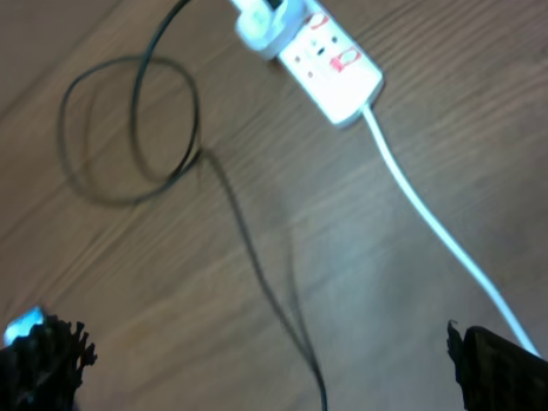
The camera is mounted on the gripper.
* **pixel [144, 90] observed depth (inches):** 19.3
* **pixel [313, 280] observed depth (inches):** 15.6
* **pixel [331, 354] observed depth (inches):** 15.1
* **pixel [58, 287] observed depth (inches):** 20.3
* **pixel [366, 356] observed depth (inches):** 14.7
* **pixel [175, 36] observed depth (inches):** 18.9
